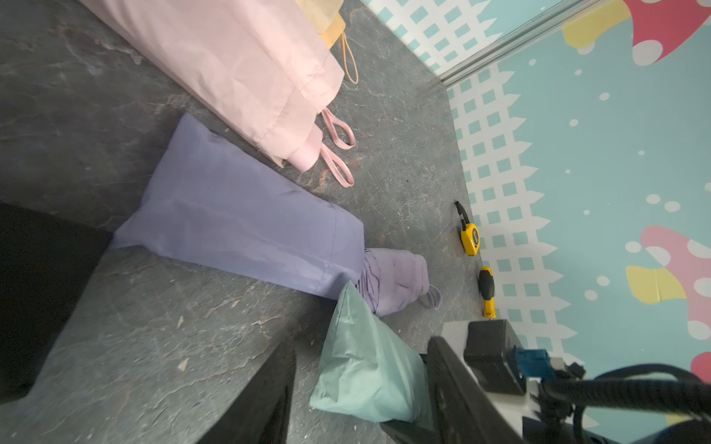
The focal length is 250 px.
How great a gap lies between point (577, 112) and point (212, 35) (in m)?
0.71

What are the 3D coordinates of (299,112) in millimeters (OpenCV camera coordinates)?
(-50, -81, 209)

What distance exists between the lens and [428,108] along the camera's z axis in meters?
0.56

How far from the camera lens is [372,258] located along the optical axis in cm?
25.3

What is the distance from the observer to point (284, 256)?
0.614ft

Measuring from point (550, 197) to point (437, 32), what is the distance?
447 millimetres

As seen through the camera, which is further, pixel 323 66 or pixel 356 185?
pixel 356 185

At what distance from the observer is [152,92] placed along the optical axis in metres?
0.17

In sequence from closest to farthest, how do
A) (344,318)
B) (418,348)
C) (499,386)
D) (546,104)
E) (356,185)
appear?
(499,386) → (344,318) → (356,185) → (418,348) → (546,104)

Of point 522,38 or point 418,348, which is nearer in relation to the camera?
point 418,348

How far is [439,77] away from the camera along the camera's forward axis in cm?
72.6

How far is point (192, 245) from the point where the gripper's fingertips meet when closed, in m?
0.12

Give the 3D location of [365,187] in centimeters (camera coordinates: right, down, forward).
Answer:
(0.8, -3.4, 32.5)

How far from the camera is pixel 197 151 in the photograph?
15.9 centimetres

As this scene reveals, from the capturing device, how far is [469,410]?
0.06 metres

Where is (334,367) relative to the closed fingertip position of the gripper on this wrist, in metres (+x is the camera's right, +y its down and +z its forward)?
(-0.017, 0.049, 0.079)

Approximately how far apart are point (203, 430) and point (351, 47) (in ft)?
1.39

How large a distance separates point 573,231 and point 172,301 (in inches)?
28.55

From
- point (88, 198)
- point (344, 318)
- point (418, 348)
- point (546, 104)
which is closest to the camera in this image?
point (88, 198)

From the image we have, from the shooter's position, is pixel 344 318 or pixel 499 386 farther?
pixel 344 318

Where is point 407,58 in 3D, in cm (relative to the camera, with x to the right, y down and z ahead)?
(10.2, -31.2, 52.5)

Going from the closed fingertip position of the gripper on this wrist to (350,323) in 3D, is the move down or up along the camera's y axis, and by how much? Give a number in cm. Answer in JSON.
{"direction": "down", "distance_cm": 2.9}

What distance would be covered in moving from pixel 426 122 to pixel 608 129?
1.257ft

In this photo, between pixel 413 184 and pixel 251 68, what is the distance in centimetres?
30.6

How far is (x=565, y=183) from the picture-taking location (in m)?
0.57

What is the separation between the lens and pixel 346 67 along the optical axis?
0.31 meters

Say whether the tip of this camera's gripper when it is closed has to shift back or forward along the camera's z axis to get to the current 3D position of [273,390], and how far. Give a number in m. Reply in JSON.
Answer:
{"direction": "back", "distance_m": 0.022}
